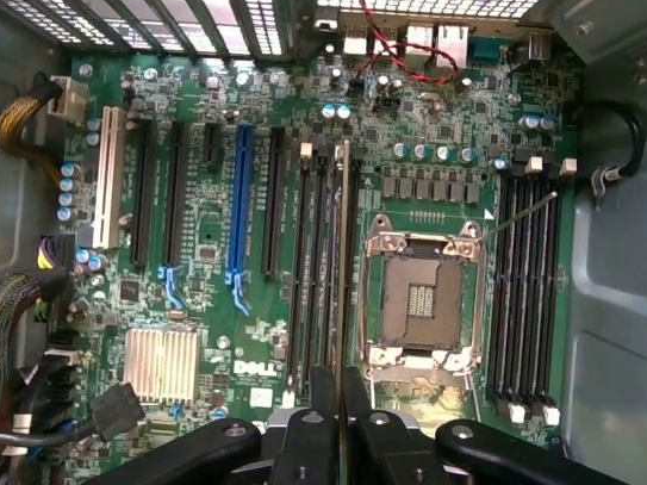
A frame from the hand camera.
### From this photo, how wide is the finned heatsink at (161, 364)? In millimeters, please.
45 mm, roughly.

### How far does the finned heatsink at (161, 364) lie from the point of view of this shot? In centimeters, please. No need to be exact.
29 cm from the camera.

